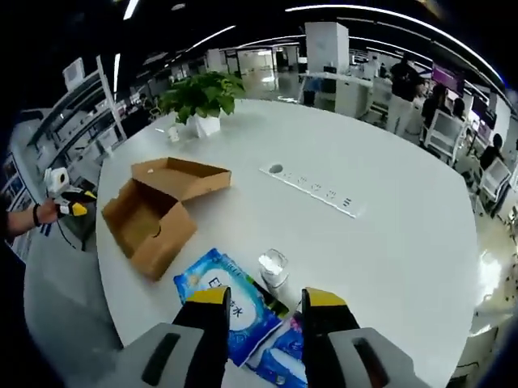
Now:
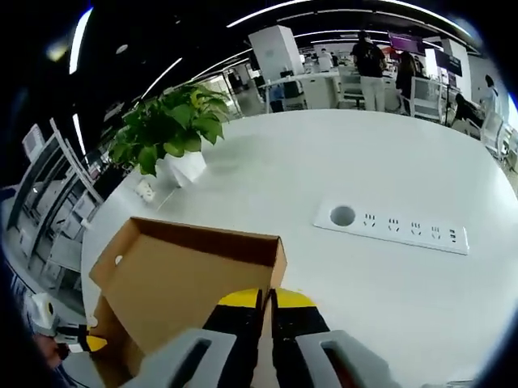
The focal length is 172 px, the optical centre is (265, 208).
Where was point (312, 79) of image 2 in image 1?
[346, 82]
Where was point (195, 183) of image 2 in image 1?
[208, 137]
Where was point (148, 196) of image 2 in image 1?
[174, 138]
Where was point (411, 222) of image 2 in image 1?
[315, 183]
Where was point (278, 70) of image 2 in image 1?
[323, 64]
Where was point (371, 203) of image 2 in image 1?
[297, 168]
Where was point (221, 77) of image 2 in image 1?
[269, 52]
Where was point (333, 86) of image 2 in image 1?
[366, 94]
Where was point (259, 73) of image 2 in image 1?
[305, 60]
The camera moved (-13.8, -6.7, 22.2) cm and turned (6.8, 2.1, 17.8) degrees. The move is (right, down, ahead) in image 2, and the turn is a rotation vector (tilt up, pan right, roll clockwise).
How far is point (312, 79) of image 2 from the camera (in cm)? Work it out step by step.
Match in image 1: (346, 82)
Lens distortion: too large to triangulate
Depth by eye ≈ 210.7 cm
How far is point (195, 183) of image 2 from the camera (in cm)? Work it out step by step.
Match in image 1: (208, 137)
Lens distortion: too large to triangulate
Depth by eye ≈ 48.6 cm
